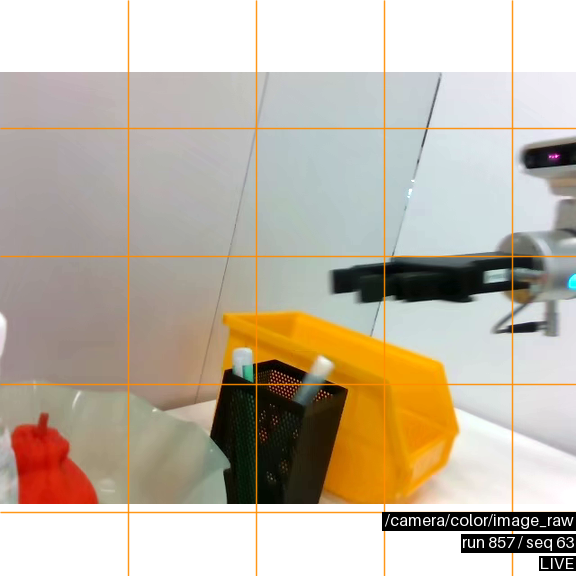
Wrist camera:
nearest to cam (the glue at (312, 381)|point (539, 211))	The glue at (312, 381)
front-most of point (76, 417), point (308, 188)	Point (76, 417)
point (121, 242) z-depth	486 millimetres
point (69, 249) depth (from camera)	447 millimetres
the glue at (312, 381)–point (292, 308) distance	314 millimetres
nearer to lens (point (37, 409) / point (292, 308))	Point (37, 409)
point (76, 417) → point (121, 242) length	153 millimetres
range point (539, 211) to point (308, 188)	367 millimetres
